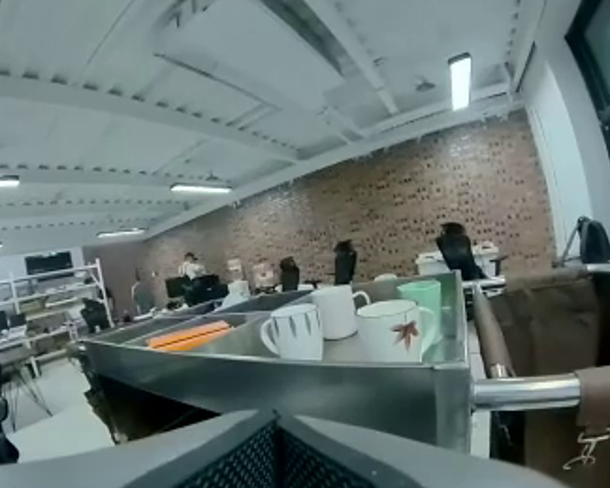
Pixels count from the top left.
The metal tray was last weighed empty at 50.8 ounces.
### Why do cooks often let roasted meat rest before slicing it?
Resting helps the meat hold on to its juices when it is cut.

### What's the distance to the mugs @ column 292, row 332 from the camera position?
0.41 metres

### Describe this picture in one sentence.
A metal tray with compartments holds several mugs and some orange items in a large room with a brick wall, desks and dark chairs.

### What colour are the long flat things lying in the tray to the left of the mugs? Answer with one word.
Orange

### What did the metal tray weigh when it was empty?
The metal tray weighed 50.8 ounces when empty.

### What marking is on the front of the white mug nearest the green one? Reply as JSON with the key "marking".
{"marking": "leaf"}

